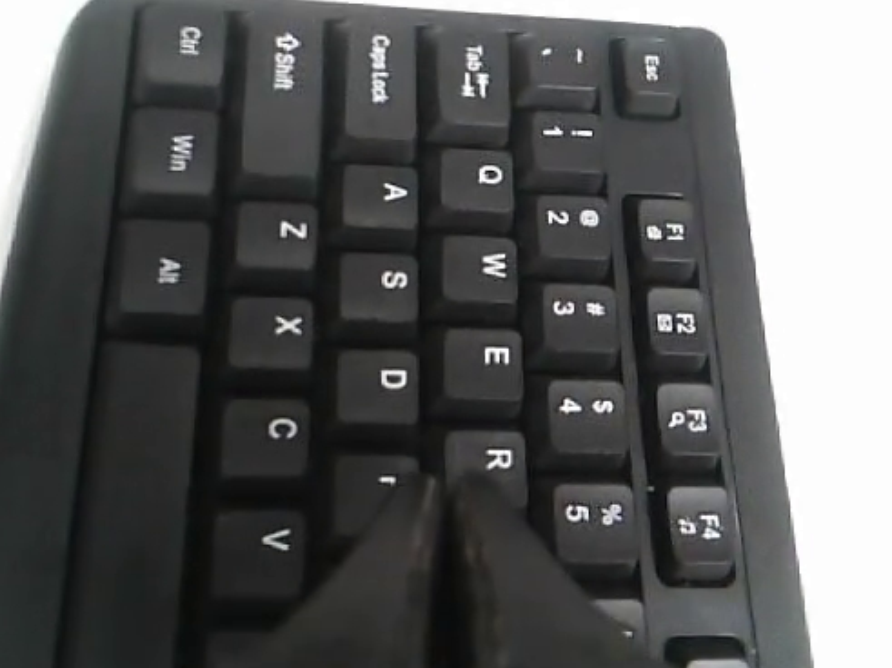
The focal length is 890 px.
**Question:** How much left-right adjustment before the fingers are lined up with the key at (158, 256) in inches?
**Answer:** Left by 2 inches.

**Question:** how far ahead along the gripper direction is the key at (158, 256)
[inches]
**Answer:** Roughly 2 inches.

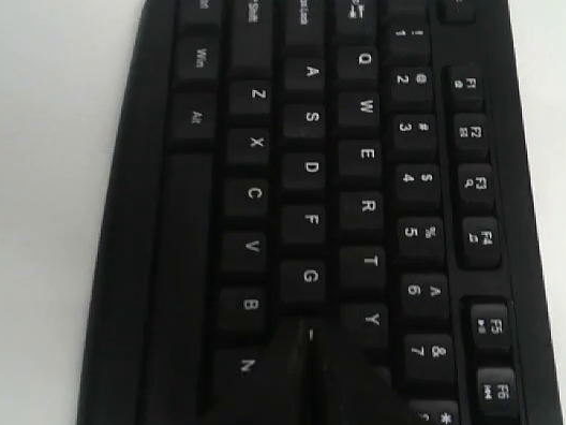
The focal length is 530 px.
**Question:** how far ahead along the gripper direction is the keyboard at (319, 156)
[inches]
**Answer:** Roughly 3 inches.

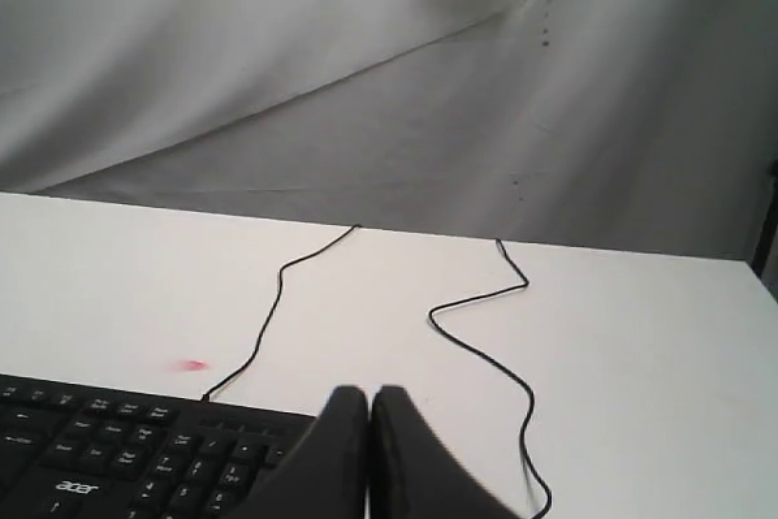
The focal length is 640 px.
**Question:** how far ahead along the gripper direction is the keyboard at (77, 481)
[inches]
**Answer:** Roughly 7 inches.

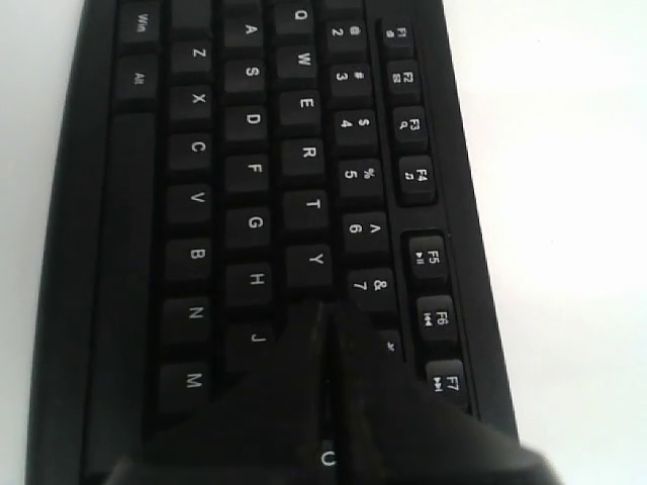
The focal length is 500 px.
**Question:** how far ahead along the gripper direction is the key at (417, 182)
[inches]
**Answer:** Roughly 2 inches.

